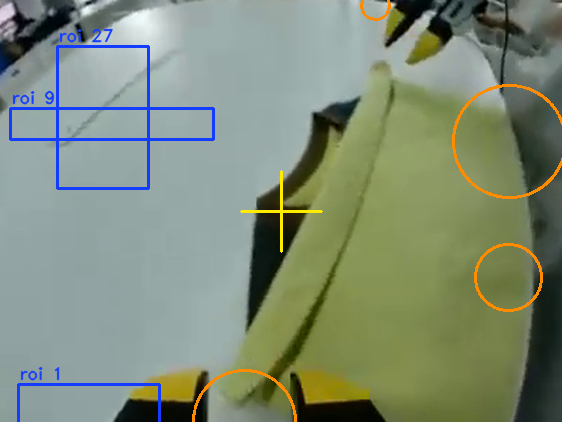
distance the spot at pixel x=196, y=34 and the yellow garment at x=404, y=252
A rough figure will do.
The distance from the spot at pixel x=196, y=34 to the yellow garment at x=404, y=252 is 588mm.
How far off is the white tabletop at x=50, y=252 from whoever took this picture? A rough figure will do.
From the lens, the white tabletop at x=50, y=252 is about 232mm away.
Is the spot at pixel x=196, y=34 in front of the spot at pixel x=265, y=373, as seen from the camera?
No.
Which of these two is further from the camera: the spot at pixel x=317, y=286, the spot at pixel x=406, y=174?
Of the spot at pixel x=317, y=286 and the spot at pixel x=406, y=174, the more remote from the camera is the spot at pixel x=406, y=174.
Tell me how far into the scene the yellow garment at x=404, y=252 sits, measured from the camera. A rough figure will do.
In this image, the depth of the yellow garment at x=404, y=252 is roughly 202mm.
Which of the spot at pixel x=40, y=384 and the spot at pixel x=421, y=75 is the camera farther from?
As for the spot at pixel x=40, y=384 and the spot at pixel x=421, y=75, the farther away is the spot at pixel x=421, y=75.
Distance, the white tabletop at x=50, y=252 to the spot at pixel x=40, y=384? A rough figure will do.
The white tabletop at x=50, y=252 and the spot at pixel x=40, y=384 sit about 133mm from each other.
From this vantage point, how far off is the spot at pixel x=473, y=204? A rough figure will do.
The depth of the spot at pixel x=473, y=204 is 222mm.
